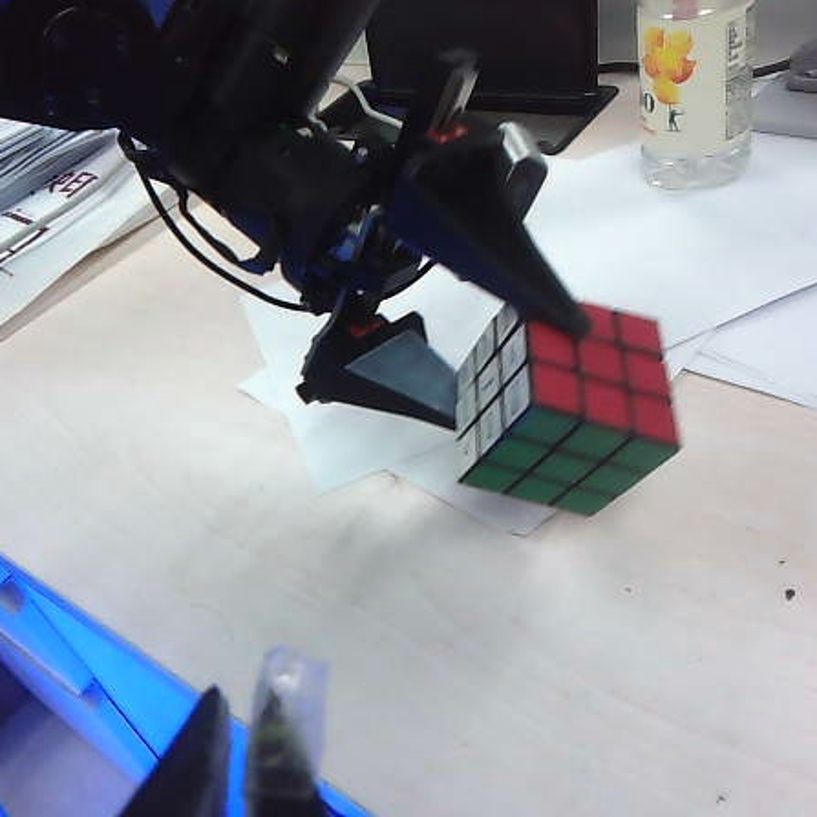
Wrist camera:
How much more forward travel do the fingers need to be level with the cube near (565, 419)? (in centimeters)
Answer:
17.6
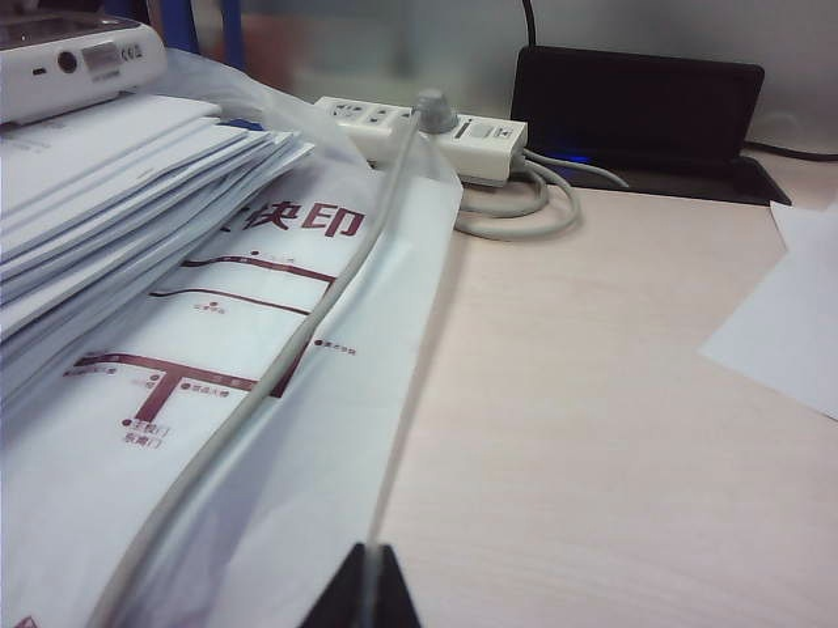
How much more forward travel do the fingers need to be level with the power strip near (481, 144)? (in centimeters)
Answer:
42.8
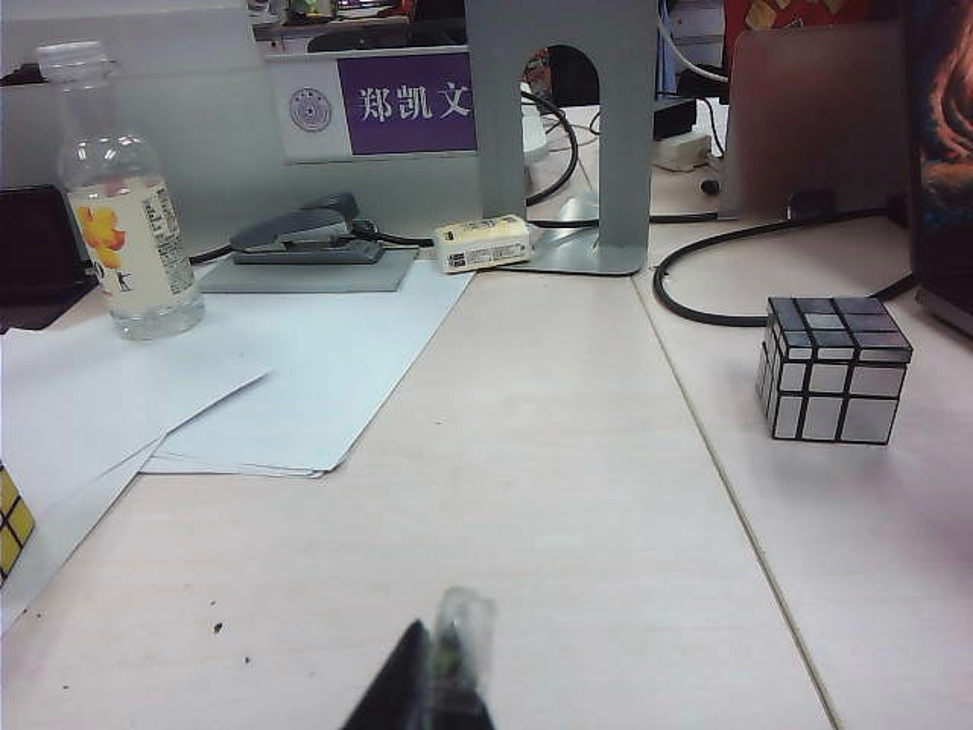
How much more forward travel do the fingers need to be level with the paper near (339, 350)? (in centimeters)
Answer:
35.5
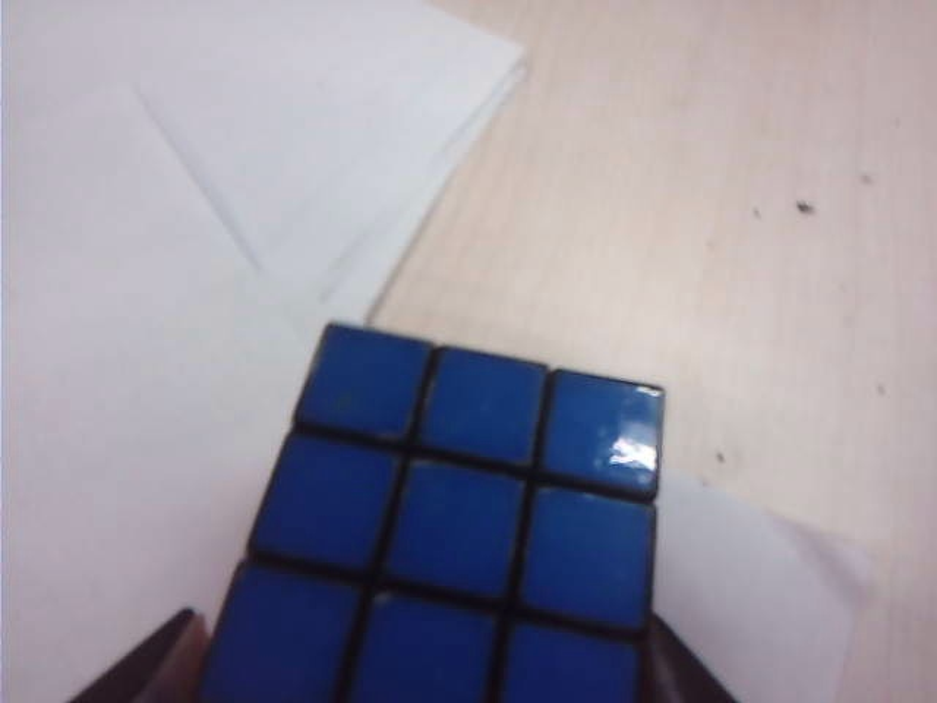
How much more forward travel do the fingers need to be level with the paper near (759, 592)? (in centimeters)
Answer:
4.0
